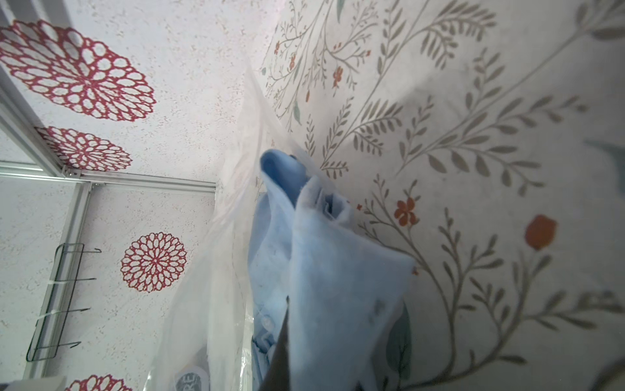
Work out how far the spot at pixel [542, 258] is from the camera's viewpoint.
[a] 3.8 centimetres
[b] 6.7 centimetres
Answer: [b]
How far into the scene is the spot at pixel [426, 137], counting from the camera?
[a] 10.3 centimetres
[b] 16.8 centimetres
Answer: [a]
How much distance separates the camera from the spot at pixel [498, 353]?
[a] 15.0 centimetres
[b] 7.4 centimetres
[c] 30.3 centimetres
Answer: [b]
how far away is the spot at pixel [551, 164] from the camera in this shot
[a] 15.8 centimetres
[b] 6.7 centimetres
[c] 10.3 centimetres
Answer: [b]
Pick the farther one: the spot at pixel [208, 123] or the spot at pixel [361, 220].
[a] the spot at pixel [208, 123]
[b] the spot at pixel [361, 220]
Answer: [a]
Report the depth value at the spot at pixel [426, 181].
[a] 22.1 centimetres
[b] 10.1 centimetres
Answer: [b]
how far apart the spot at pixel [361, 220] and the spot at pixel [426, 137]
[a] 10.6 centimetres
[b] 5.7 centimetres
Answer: [b]
